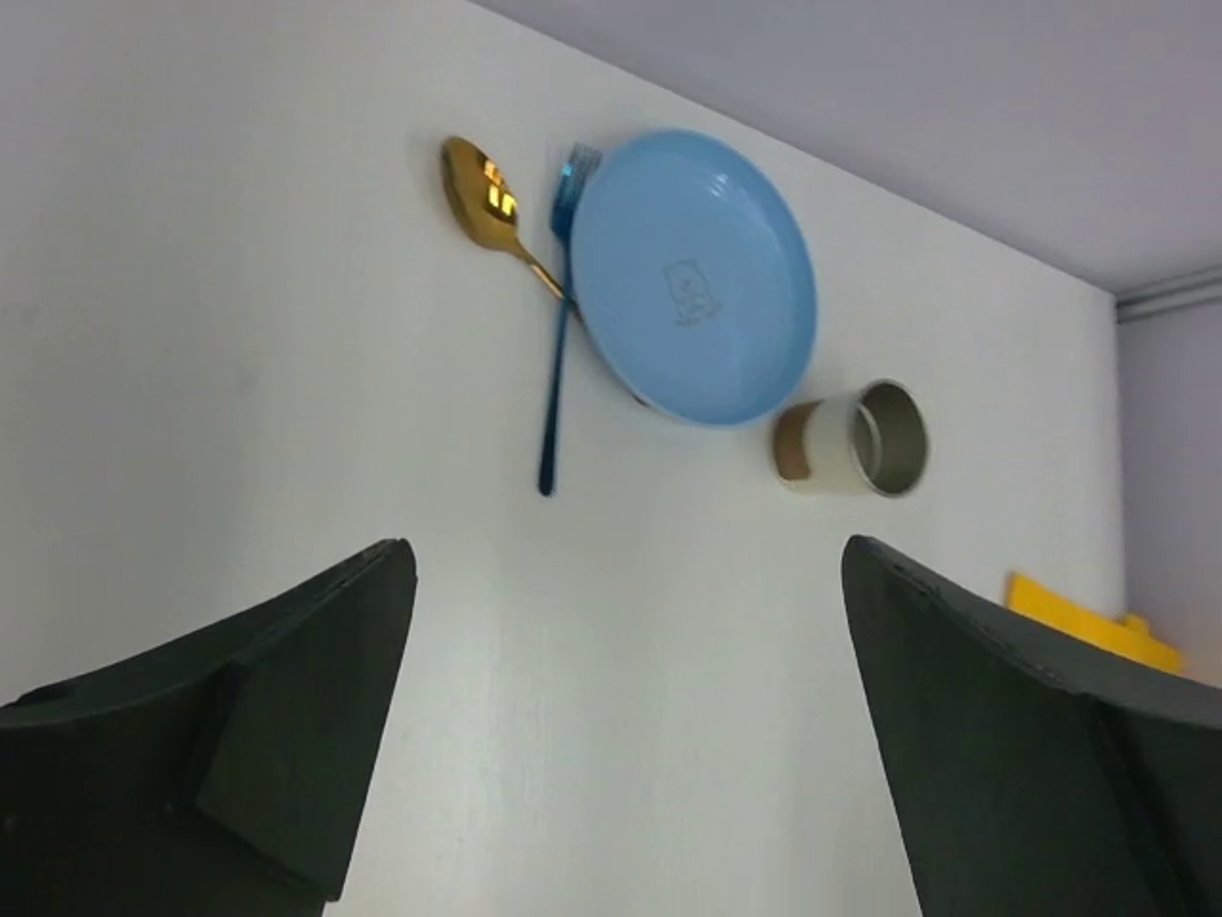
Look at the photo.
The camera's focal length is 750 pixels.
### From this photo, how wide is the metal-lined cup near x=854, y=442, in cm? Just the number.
6.6

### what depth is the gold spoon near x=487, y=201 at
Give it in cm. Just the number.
41.7

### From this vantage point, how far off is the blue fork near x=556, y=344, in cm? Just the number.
45.8

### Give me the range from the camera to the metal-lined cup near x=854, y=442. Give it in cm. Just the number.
52.3

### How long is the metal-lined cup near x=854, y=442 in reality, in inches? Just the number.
4.1

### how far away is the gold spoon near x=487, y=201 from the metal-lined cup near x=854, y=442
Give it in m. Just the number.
0.293

